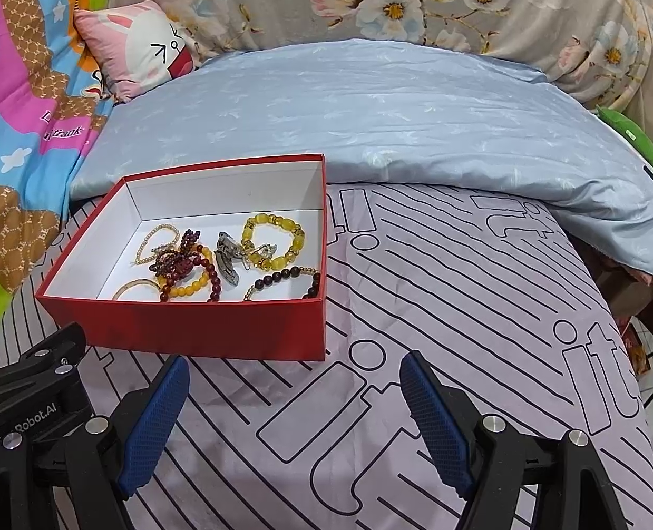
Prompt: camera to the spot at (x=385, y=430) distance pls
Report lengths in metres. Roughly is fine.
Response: approximately 0.18 m

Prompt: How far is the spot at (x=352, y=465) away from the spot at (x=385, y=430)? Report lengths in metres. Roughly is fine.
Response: approximately 0.03 m

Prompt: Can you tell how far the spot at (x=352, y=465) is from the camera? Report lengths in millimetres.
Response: approximately 169 mm

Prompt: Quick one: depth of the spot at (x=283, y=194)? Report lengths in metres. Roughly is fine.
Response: approximately 0.33 m

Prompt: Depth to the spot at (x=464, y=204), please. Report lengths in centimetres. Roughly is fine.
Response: approximately 35 cm

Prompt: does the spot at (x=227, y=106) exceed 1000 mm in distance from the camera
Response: nope

